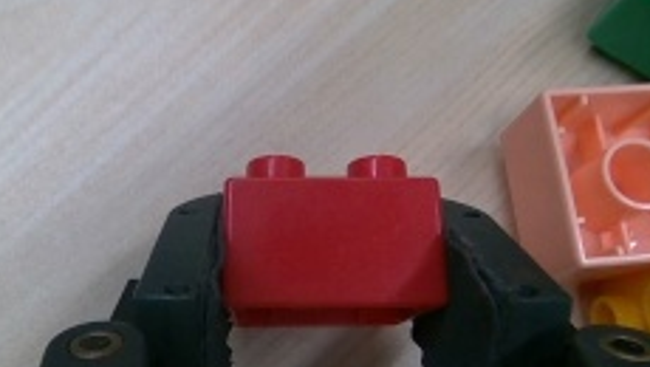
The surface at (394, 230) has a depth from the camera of 8.6 centimeters.
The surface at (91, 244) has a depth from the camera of 11.8 centimeters.
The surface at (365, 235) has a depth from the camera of 8.6 centimeters.
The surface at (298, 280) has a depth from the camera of 8.3 centimeters.
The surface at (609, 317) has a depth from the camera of 11.6 centimeters.
